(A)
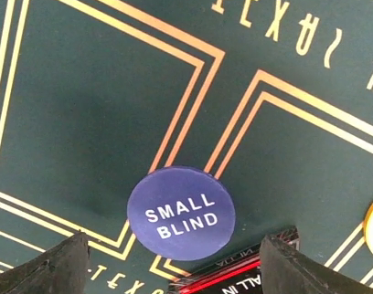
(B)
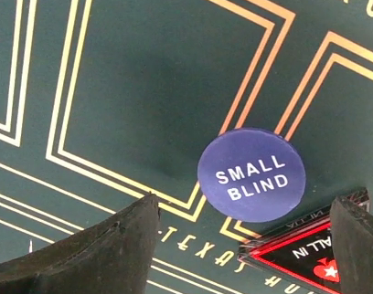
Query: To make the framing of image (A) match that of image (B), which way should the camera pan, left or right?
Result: left
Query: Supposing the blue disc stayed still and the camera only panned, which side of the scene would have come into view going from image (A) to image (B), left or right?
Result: left
